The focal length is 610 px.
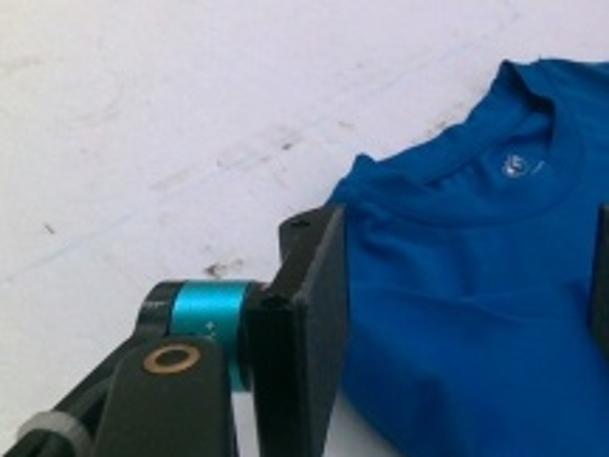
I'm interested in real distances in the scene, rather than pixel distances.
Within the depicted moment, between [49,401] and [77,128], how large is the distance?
0.419 feet

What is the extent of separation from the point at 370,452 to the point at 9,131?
0.19 metres

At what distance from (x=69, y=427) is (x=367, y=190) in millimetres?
167

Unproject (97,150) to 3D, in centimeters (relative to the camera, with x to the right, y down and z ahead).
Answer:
(-7.9, -3.0, 25.8)

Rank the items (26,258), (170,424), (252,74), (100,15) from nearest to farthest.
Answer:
1. (170,424)
2. (26,258)
3. (252,74)
4. (100,15)

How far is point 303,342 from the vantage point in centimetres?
8.0

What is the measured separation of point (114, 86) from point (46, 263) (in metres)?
0.11

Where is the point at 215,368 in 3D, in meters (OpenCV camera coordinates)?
(-0.010, 0.016, 0.072)

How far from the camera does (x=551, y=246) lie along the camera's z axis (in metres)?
0.23

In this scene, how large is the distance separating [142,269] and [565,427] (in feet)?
0.47

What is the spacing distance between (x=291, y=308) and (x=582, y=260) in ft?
0.59

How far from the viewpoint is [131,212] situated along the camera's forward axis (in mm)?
234

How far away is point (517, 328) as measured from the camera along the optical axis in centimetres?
19.4

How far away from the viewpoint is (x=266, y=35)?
1.111 feet

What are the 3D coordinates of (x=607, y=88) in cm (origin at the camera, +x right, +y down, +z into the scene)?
(16.1, -7.5, 30.5)

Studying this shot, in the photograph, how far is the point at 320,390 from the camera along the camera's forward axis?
0.287ft

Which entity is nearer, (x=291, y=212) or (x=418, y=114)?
(x=291, y=212)

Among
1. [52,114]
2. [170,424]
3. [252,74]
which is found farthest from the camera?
[252,74]

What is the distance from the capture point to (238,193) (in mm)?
244

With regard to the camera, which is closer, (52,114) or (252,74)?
(52,114)

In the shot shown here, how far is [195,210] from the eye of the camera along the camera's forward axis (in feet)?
0.78

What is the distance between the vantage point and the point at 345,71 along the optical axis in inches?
12.50
